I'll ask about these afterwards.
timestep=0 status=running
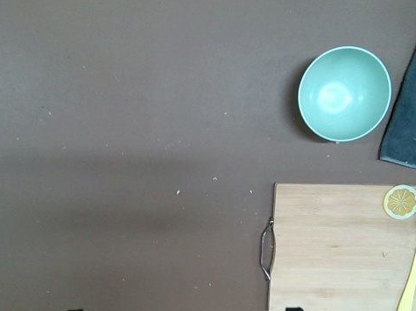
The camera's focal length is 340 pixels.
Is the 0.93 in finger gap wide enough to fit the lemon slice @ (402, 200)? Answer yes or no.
No.
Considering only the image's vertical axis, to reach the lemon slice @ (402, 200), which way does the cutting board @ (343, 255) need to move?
up
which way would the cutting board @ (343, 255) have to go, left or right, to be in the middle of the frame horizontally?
left
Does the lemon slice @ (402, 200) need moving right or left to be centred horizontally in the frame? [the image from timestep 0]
left
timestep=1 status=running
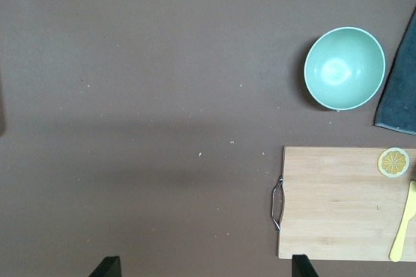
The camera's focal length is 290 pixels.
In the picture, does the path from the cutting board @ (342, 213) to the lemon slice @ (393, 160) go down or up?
up
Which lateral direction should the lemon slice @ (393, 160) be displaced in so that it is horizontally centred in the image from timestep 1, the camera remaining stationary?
left
